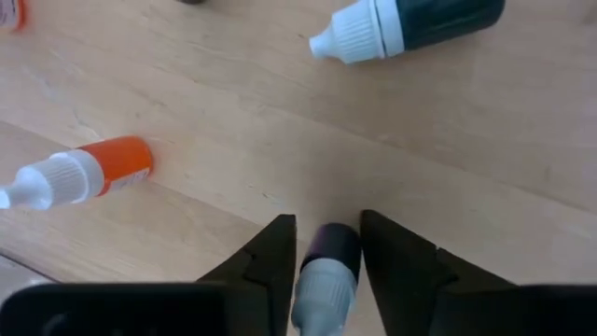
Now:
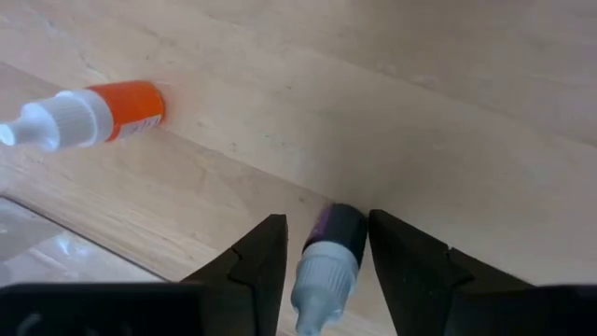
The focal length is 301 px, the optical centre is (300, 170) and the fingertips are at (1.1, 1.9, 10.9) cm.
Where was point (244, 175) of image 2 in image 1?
[230, 224]
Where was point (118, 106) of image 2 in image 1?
[108, 164]
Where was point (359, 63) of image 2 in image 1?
[333, 124]
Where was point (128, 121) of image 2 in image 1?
[118, 177]
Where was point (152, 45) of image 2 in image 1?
[142, 105]
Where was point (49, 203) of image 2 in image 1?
[34, 253]
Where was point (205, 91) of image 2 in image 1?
[192, 146]
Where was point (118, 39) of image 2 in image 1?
[111, 99]
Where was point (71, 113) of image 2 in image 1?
[64, 174]
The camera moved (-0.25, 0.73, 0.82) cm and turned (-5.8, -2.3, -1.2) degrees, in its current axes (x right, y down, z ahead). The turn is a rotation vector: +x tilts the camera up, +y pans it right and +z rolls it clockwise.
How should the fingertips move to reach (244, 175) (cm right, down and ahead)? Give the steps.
In image 1: (230, 224)
Lens distortion: small
Corrected for the turn = (230, 224) rotated by (5.8, 2.3, 1.2) degrees = (243, 191)
Shift in y = 191 - 175 = 16 px
Pixels from centre = 191 - 170 = 21 px
Depth = (focal length · move down - pixels from centre · move ahead) / shift = (301 · 0.73 - 21 · 0.82) / 16 = (219.73 - 17.22) / 16 = 202.51 / 16 = 12.7 cm
Right of the camera = (x - centre x) · depth / focal length = (244 - 300) · 12.7 / 301 = -2.4 cm
Down from the camera = (y - centre y) · depth / focal length = (175 - 170) · 12.7 / 301 = 0.2 cm
Offset = (right, down, depth) - fingertips = (-2.4, 0.2, 12.7) - (1.1, 1.9, 10.9) = (-3.5, -1.7, 1.8) cm
Is that point where the fingertips would close? no
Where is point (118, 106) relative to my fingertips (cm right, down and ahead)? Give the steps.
In image 1: (108, 164)
Lens distortion: small
Corrected for the turn = (108, 164) rotated by (5.8, 2.3, 1.2) degrees = (124, 130)
Shift in y = 130 - 106 = 24 px
Pixels from centre = 130 - 170 = -40 px
Depth = (focal length · move down - pixels from centre · move ahead) / shift = (301 · 0.73 - (-40) · 0.82) / 24 = (219.73 - (-32.8)) / 24 = 252.53 / 24 = 10.5 cm
Right of the camera = (x - centre x) · depth / focal length = (118 - 300) · 10.5 / 301 = -6.3 cm
Down from the camera = (y - centre y) · depth / focal length = (106 - 170) · 10.5 / 301 = -2.2 cm
Offset = (right, down, depth) - fingertips = (-6.3, -2.2, 10.5) - (1.1, 1.9, 10.9) = (-7.4, -4.1, -0.4) cm
Is that point where the fingertips would close? no
